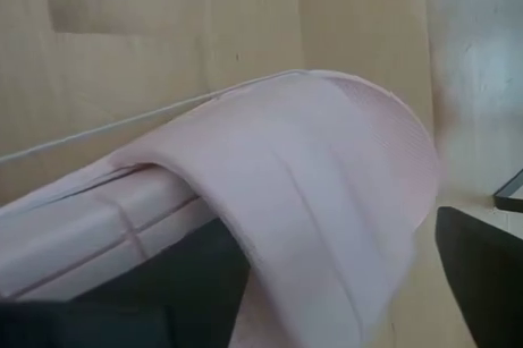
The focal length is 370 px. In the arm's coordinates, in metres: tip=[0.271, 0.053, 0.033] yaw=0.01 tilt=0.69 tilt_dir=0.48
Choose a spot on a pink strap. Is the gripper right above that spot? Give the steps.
Pink strap: pixel (329, 176)
Going straight down, the gripper lands at: (346, 226)
Offset right in the picture ≈ -0.004 m
Offset up in the picture ≈ 0.015 m
Picture right, in the arm's axes = (cos(yaw), sin(yaw)) = (cos(0.01), sin(0.01)) = (1.000, 0.010)
Picture up, in the arm's axes = (-sin(yaw), cos(yaw)) = (-0.010, 1.000)
Move = offset right × picture right + offset up × picture up = -0.004 × (1.000, 0.010) + 0.015 × (-0.010, 1.000) = (-0.004, 0.015) m
New position = tip + move = (0.271, 0.053) + (-0.004, 0.015) = (0.267, 0.068) m
Distance to move = √((-0.004)² + 0.015²) = 0.016 m
Lined up (within 0.02 m)? 0.016 < 0.02, so yes
